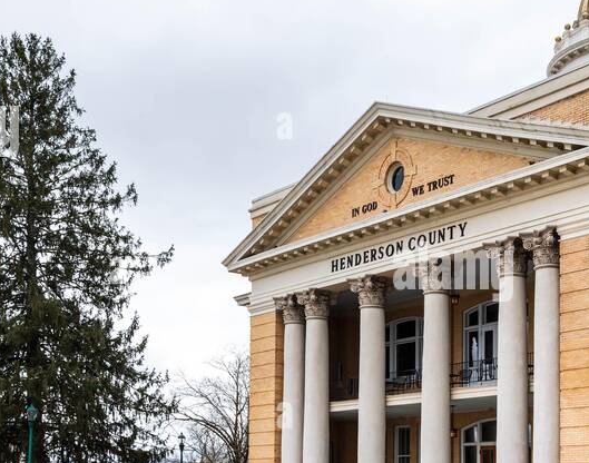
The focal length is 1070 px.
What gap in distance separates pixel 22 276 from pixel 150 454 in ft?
29.6

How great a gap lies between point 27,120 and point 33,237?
17.5 ft

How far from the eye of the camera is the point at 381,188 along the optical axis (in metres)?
33.6

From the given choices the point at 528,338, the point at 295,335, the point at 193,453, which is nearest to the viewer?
the point at 528,338

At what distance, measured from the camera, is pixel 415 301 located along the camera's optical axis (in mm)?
36903

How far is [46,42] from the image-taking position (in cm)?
5092

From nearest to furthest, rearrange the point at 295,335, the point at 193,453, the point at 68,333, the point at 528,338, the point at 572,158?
1. the point at 572,158
2. the point at 528,338
3. the point at 295,335
4. the point at 68,333
5. the point at 193,453

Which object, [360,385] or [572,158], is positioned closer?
[572,158]

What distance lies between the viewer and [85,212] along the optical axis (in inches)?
1880

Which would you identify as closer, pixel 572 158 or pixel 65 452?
pixel 572 158

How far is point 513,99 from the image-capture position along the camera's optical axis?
30506mm

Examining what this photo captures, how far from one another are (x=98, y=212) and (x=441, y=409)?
22415 millimetres

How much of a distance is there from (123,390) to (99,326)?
9.41ft

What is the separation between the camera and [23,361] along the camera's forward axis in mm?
44367

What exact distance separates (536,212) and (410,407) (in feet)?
33.2

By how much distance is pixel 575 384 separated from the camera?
26.2m

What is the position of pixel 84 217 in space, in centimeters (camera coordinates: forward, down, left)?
(4748, -51, 882)

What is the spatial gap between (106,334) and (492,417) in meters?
18.3

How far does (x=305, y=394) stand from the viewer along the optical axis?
36219mm

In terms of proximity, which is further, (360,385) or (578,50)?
(578,50)

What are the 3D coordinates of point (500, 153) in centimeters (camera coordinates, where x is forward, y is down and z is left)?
(2924, -218, -566)

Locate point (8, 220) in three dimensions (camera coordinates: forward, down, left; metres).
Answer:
(46.20, -0.33, 11.57)

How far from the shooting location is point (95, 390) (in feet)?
144
